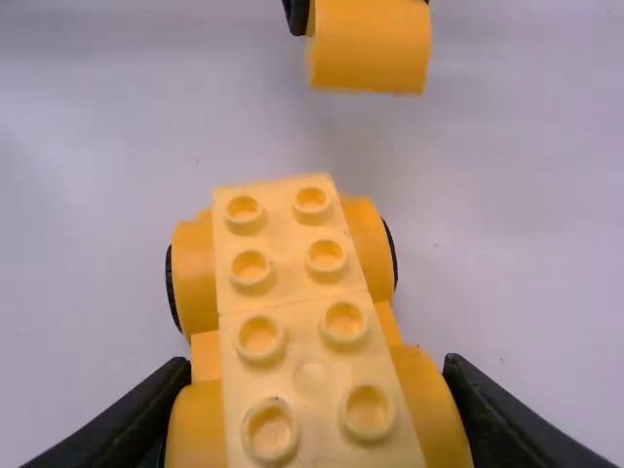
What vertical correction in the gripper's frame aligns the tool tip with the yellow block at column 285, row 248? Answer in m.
up by 0.032
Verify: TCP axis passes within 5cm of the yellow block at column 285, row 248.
yes
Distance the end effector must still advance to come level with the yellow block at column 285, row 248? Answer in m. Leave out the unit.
0.010
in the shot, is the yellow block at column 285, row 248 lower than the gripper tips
no
